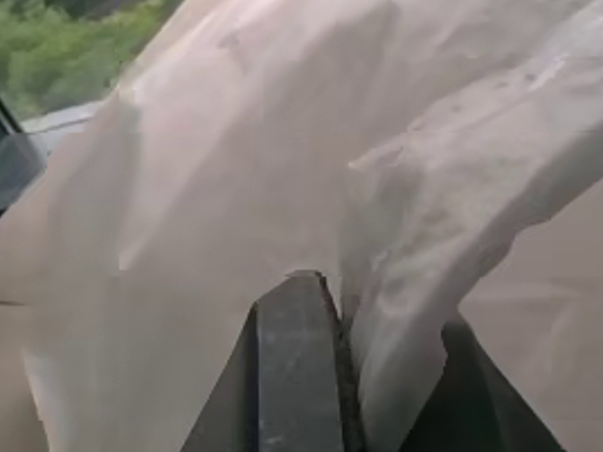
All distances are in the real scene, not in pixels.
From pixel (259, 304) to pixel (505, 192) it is 2 centimeters.
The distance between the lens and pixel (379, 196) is 8 centimeters.
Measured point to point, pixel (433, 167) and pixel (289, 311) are 2 centimeters apart.
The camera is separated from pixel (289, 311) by 8 centimeters.
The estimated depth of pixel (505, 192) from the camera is 7 centimeters.
